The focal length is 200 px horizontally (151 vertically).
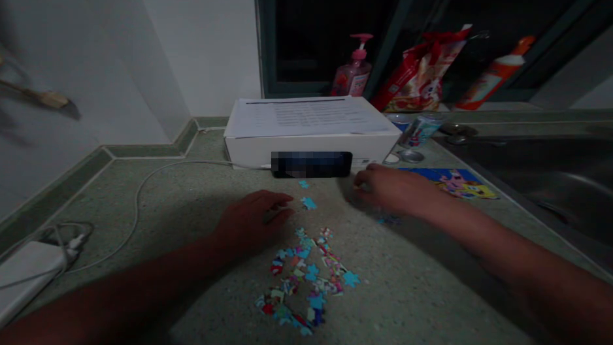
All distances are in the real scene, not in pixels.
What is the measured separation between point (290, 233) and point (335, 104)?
39.9 cm

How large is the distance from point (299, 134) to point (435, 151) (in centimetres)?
38.3

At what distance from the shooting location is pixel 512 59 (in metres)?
0.56

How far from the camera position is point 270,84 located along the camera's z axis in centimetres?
60.3

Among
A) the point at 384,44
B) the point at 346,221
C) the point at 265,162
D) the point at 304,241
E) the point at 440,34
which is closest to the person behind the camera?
the point at 304,241

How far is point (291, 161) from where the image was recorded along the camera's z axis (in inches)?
17.28

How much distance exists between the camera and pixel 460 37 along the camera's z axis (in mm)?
510

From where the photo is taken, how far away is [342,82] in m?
0.54

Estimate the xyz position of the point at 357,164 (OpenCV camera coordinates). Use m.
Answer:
(0.108, -0.028, 0.478)

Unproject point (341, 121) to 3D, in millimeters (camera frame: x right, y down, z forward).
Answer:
(71, -143, 432)

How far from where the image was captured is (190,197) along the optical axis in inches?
15.18

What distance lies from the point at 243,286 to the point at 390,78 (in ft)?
2.37

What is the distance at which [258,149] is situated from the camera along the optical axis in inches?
15.76

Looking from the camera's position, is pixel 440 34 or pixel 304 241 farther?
pixel 440 34

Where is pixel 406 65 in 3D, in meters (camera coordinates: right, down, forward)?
(0.261, -0.378, 0.548)

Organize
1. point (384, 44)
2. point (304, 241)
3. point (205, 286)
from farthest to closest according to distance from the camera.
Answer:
point (384, 44)
point (304, 241)
point (205, 286)

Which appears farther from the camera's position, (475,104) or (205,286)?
(475,104)

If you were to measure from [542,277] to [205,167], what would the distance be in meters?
0.53

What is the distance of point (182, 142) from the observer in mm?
477

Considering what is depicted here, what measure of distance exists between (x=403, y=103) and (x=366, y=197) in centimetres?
43.3

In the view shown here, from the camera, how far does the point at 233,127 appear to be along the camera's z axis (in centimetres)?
38.0

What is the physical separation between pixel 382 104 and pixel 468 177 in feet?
1.14
